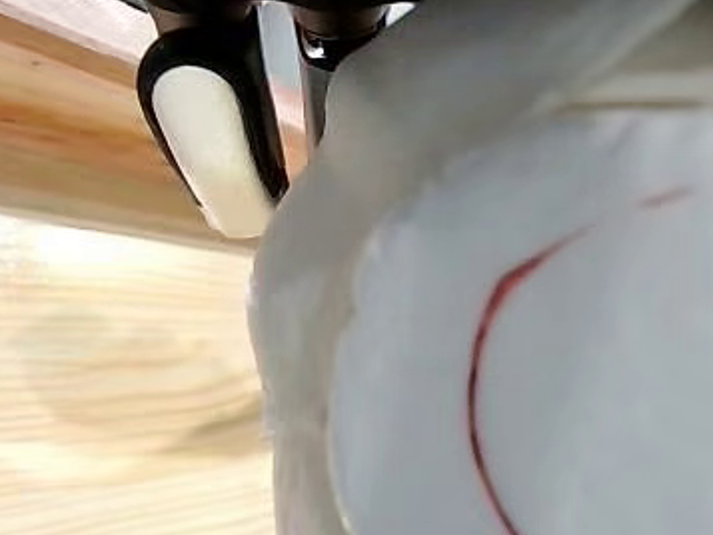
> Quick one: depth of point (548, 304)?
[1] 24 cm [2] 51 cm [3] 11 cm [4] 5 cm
4
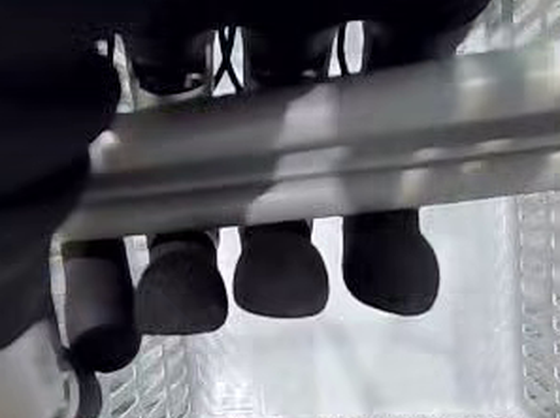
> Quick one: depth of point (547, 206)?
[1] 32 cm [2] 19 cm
1
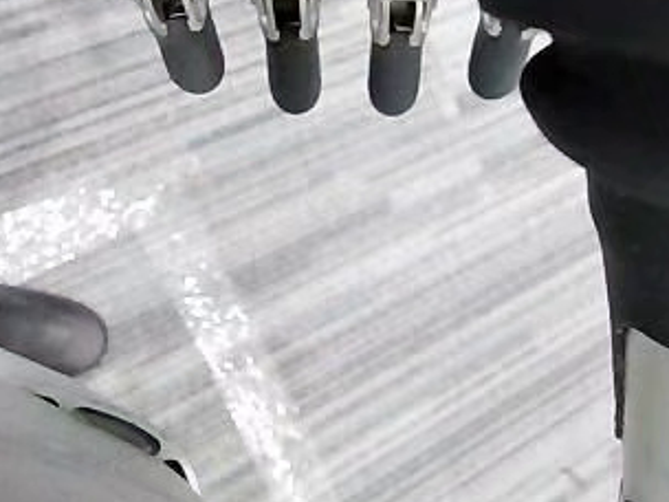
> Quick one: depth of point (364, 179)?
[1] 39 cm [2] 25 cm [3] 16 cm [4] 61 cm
4
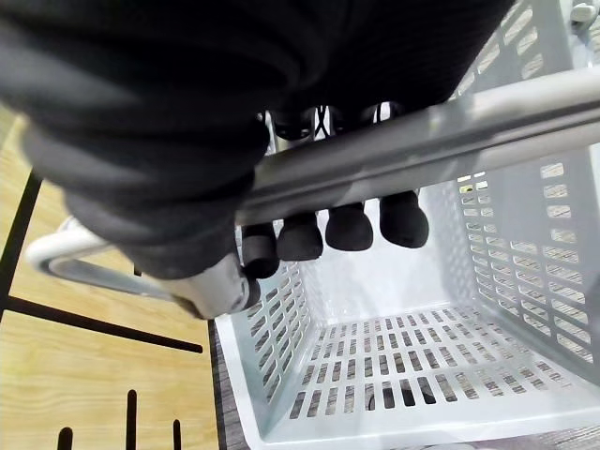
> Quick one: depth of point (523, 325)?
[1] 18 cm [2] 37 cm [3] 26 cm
3
